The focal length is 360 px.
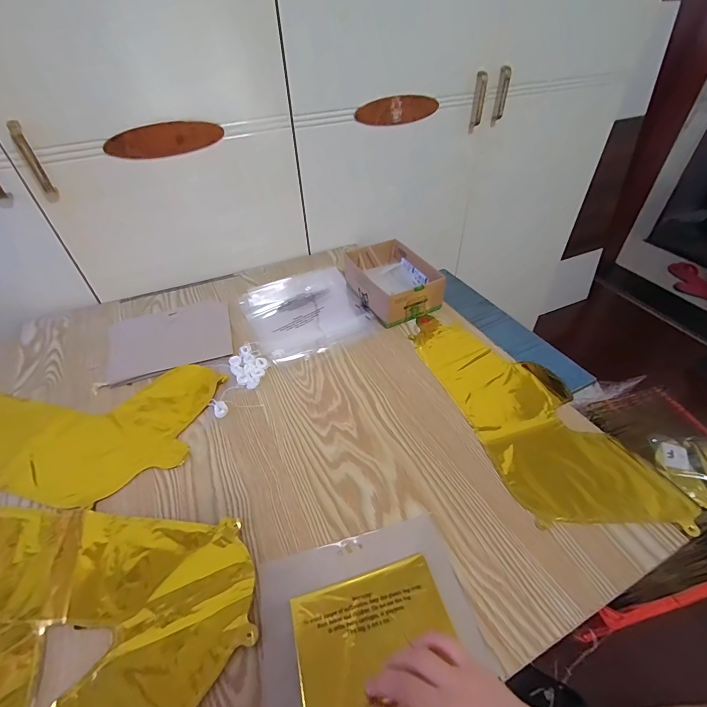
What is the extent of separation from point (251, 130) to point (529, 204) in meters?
0.953

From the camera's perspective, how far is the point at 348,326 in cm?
67.4

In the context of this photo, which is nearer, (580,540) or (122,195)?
(580,540)

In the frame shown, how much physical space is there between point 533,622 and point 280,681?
0.774ft

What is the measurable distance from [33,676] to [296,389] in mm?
388

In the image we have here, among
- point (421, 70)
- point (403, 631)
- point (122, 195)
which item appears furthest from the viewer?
point (421, 70)

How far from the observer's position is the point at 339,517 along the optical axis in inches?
16.41

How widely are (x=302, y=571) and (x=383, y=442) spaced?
182 mm

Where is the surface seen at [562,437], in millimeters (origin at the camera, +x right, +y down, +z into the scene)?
(278, 112, 481)

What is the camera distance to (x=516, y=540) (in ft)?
1.289

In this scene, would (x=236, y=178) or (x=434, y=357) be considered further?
(x=236, y=178)

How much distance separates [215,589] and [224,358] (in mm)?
342

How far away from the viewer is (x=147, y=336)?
66.1cm

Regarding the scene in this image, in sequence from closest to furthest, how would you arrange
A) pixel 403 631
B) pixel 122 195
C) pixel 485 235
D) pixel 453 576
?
pixel 403 631 < pixel 453 576 < pixel 122 195 < pixel 485 235

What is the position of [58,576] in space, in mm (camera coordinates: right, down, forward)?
(-303, 229, 371)

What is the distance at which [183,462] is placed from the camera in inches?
18.83

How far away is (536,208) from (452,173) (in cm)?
42.6

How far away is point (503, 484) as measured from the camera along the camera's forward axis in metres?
0.440

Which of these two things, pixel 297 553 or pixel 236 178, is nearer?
pixel 297 553

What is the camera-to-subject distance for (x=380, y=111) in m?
0.756

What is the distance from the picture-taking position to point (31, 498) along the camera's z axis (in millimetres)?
444

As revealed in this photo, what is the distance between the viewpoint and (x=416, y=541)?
0.394m

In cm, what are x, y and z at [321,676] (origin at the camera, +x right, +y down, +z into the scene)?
(-2.8, 27.5, 30.8)
